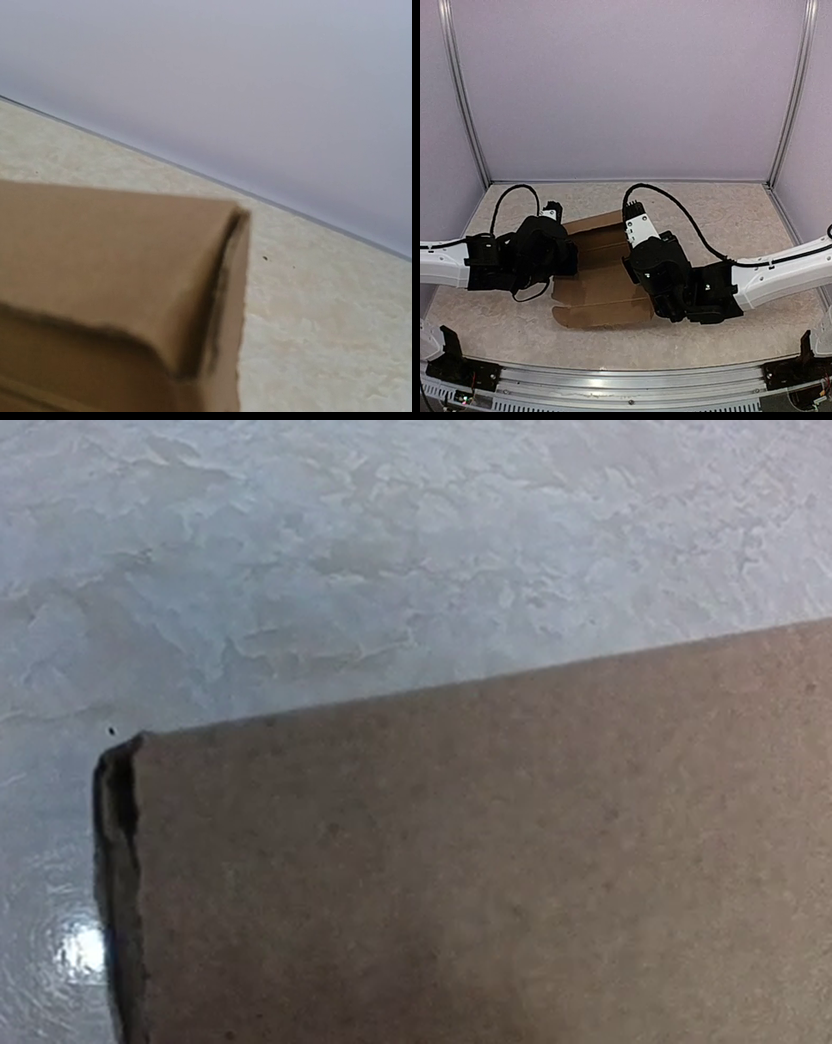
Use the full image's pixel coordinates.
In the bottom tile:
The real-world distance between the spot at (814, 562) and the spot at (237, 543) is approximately 396 mm.
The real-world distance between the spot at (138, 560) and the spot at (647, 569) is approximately 269 mm.
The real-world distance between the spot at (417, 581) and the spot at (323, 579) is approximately 45 mm.
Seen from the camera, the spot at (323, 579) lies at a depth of 324 mm.
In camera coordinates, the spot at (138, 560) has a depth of 298 mm.
